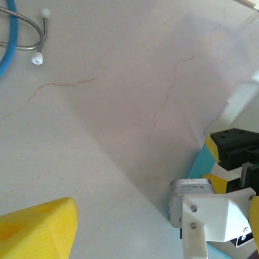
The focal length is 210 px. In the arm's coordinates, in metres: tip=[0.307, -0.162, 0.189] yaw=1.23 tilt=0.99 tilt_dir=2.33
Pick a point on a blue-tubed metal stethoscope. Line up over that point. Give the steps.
Blue-tubed metal stethoscope: at (12, 33)
Spot straight below the gripper: (70, 213)
Error right in the image ≈ -0.095 m
Error up in the image ≈ 0.187 m
Image right, in the arm's axes = (cos(yaw), sin(yaw)) = (cos(1.23), sin(1.23)) = (0.334, 0.942)
Image up, in the arm's axes = (-sin(yaw), cos(yaw)) = (-0.942, 0.334)
Move = error right * image right + error up * image up = -0.095 * (0.334, 0.942) + 0.187 * (-0.942, 0.334) = (-0.208, -0.027) m
Target = tip + move = (0.307, -0.162) + (-0.208, -0.027) = (0.099, -0.189) m
Distance to move = sqrt((-0.208)^2 + (-0.027)^2) = 0.210 m
Lined up before moving (within 0.02 m)? 0.210 >= 0.02, so no
